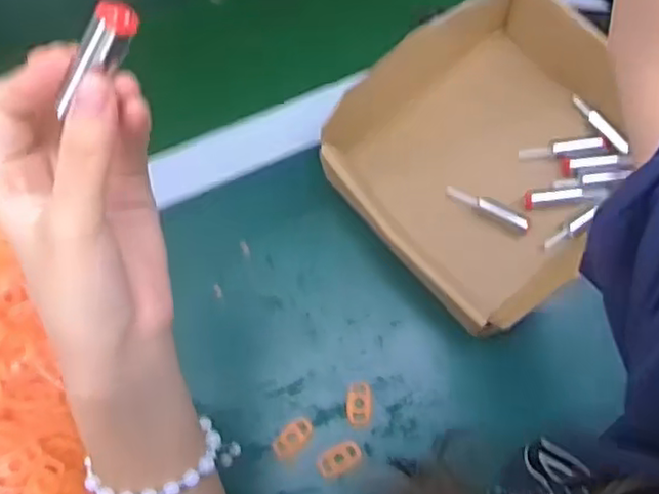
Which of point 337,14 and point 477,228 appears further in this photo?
point 337,14

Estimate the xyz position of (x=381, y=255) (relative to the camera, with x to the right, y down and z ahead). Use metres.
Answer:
(0.040, 0.007, 0.529)

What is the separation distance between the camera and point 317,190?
536mm

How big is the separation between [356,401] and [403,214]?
0.149 meters

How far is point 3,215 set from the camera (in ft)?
0.884

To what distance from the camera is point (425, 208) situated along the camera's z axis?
1.772 ft

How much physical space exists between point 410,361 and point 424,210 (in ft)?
0.390

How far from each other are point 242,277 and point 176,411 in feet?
0.668

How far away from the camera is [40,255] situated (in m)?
0.261

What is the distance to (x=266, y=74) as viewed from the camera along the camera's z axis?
98.5 centimetres

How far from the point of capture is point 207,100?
991 mm

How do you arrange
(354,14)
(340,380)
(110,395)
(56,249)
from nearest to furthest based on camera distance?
(56,249)
(110,395)
(340,380)
(354,14)

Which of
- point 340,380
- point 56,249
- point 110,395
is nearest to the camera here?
point 56,249

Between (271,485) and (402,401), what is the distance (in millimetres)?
110

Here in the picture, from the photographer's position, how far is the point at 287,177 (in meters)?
0.537

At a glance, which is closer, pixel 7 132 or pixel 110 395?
pixel 7 132

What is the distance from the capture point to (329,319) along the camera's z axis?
0.519 metres

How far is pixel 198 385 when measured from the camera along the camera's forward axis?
502mm

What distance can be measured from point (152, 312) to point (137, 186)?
0.054 metres

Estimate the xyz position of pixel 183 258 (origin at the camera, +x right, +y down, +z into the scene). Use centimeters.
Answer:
(-11.0, 0.9, 51.9)

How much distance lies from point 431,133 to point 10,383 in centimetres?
34.5

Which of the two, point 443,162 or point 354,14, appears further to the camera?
point 354,14

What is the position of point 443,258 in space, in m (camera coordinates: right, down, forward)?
(0.089, 0.009, 0.538)
